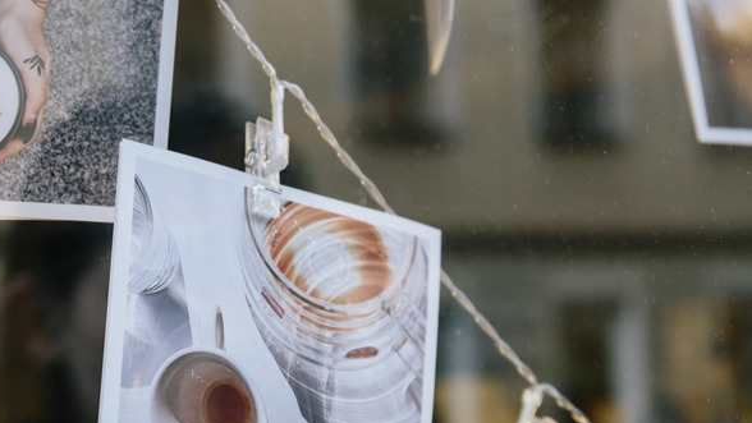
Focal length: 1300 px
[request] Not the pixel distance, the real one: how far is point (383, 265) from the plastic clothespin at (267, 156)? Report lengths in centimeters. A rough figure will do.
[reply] Roughly 5 cm.
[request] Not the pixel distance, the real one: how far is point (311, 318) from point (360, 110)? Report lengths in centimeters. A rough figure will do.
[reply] Roughly 7 cm.
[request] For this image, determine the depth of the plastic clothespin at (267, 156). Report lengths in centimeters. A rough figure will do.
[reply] 38 cm or so.
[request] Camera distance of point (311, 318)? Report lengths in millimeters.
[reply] Roughly 385 mm from the viewpoint.
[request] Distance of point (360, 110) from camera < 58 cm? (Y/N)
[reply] Y
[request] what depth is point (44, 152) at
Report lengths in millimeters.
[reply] The camera is 377 mm from point (44, 152).
